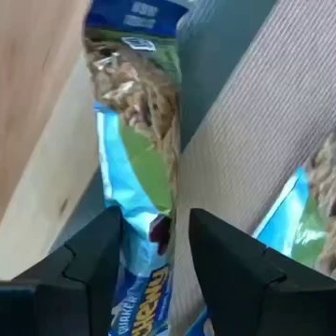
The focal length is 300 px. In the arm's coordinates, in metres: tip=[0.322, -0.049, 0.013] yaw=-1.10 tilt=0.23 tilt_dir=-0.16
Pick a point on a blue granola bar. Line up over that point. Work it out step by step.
Blue granola bar: at (135, 168)
Where the gripper would land: (161, 223)
Offset right in the image ≈ -0.011 m
Offset up in the image ≈ 0.022 m
Image right, in the arm's axes = (cos(yaw), sin(yaw)) = (cos(-1.10), sin(-1.10)) = (0.454, -0.891)
Image up, in the arm's axes = (-sin(yaw), cos(yaw)) = (0.891, 0.454)
Move = offset right × image right + offset up × image up = -0.011 × (0.454, -0.891) + 0.022 × (0.891, 0.454) = (0.015, 0.020) m
Target = tip + move = (0.322, -0.049) + (0.015, 0.020) = (0.337, -0.029) m
Distance to move = √(0.015² + 0.020²) = 0.025 m
Lined up already (within 0.02 m)? 0.025 ≥ 0.02, so no
